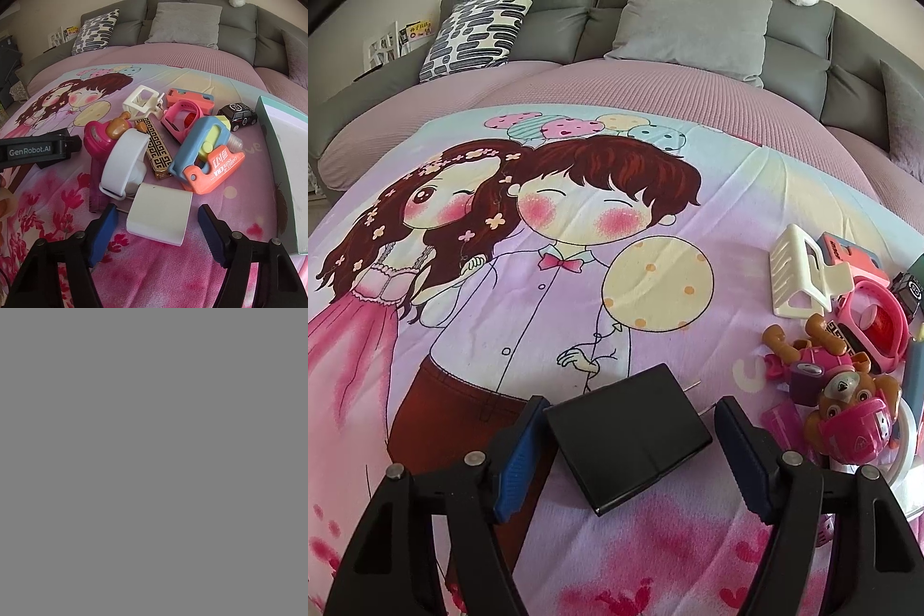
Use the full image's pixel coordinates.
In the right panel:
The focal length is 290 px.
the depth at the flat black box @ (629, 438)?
roughly 9.0 cm
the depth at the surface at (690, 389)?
roughly 12.6 cm
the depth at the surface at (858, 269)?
roughly 15.3 cm
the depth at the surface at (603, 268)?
roughly 16.2 cm
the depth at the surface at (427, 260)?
roughly 15.9 cm
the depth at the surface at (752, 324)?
roughly 14.6 cm
